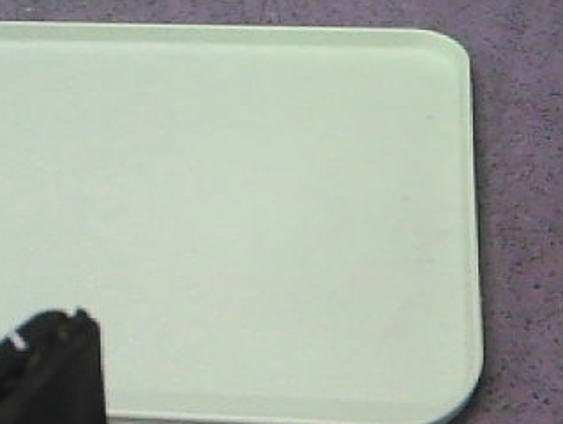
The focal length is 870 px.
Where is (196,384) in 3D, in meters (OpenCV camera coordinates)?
(-0.032, 0.065, 0.344)

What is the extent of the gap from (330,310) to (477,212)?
0.291 ft

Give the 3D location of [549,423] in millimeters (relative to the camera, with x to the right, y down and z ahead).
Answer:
(98, 76, 319)

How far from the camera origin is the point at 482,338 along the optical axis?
13.75 inches

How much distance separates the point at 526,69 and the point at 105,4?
27.7 cm

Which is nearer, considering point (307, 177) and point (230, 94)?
point (307, 177)

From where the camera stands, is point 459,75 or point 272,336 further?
point 459,75

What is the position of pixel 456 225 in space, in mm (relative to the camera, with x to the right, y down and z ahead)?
(79, 6, 393)

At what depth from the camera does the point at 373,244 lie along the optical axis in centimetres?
38.9

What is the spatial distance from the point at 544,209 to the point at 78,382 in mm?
322

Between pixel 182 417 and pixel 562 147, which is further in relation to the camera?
pixel 562 147

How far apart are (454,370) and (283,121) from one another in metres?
0.175

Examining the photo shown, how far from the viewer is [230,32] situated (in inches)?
20.12

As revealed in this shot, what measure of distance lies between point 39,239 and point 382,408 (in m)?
0.177

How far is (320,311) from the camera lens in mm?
363

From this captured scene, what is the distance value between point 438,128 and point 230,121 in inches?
4.32

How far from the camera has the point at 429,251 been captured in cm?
38.2

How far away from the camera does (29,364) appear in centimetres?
10.1

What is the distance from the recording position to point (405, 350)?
34.5 cm

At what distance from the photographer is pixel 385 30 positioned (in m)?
0.499

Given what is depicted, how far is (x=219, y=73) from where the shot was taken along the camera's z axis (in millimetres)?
494

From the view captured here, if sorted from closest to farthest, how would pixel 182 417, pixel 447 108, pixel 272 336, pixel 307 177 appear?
pixel 182 417 < pixel 272 336 < pixel 307 177 < pixel 447 108

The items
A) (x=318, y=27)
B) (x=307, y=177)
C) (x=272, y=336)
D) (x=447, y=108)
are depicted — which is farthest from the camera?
(x=318, y=27)
